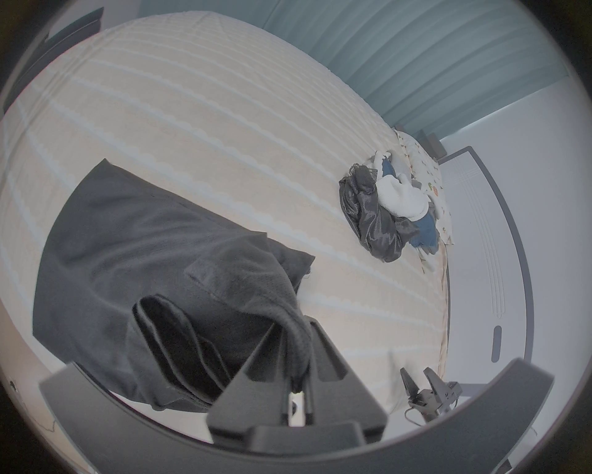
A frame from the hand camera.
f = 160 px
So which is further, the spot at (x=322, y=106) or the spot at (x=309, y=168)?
The spot at (x=322, y=106).
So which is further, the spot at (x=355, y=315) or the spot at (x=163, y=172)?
The spot at (x=355, y=315).
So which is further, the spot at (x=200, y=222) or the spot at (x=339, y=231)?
The spot at (x=339, y=231).
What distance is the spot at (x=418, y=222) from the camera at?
About 360 mm.
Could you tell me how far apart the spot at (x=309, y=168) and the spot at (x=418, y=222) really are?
About 325 mm.
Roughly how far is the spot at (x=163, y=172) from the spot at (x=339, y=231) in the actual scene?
About 277 mm.
